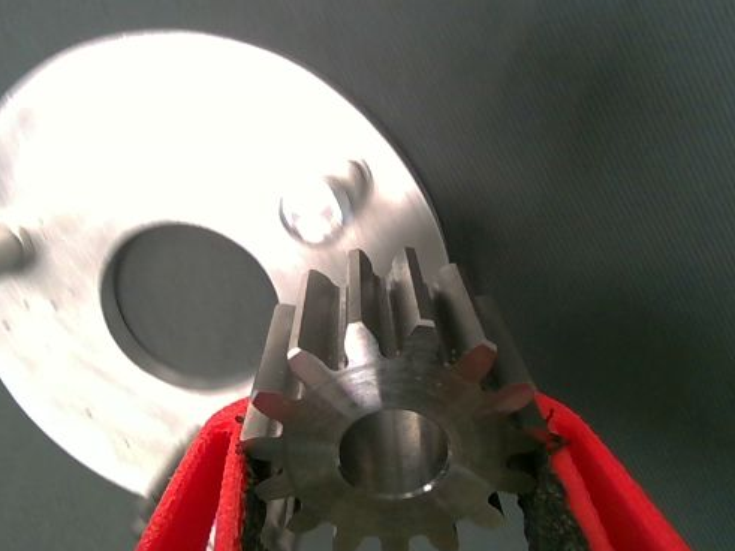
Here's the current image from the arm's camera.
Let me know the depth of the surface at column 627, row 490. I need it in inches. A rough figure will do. ~3in.
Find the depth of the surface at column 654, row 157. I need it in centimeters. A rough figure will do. ~14cm.
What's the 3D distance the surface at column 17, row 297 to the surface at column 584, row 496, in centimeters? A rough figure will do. ~16cm.
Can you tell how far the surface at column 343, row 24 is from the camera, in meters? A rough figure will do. ~0.13m.
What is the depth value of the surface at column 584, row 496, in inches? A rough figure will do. ~3in.
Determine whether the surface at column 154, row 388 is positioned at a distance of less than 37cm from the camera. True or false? True.
